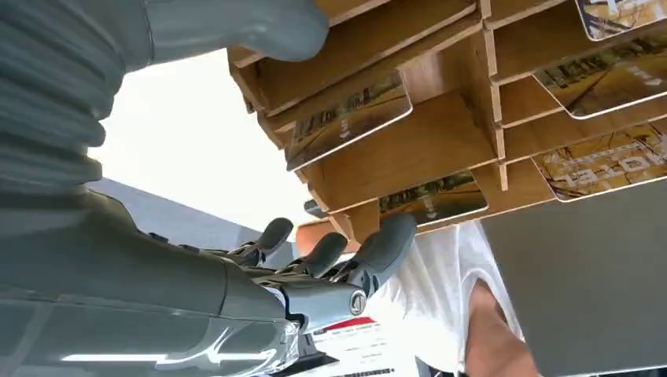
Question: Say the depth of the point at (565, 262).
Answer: 0.281 meters

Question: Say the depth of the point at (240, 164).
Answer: 0.380 meters

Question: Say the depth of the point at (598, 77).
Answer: 0.128 meters

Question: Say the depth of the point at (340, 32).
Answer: 0.153 meters

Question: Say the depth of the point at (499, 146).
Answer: 0.170 meters

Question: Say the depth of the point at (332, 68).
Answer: 0.149 meters

